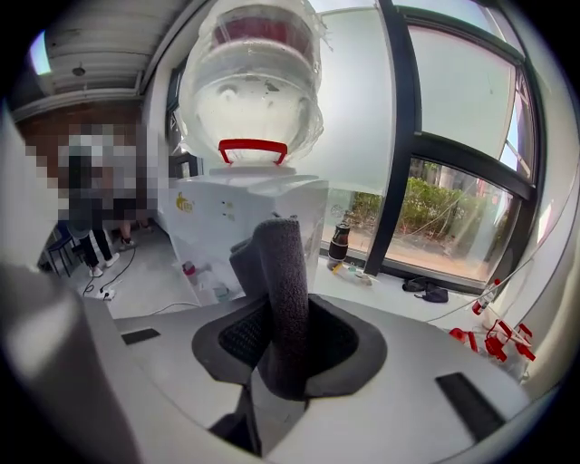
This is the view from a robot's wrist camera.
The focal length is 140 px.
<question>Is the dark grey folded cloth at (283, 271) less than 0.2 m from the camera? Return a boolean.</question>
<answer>true</answer>
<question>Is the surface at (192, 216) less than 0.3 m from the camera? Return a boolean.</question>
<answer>true</answer>
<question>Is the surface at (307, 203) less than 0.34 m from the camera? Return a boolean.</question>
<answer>true</answer>
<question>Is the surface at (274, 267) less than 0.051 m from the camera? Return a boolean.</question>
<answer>false</answer>
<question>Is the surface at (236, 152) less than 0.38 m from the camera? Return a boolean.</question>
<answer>true</answer>
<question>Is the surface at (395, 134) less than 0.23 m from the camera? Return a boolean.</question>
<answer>false</answer>
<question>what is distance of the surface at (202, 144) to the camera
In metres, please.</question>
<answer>0.211 m</answer>
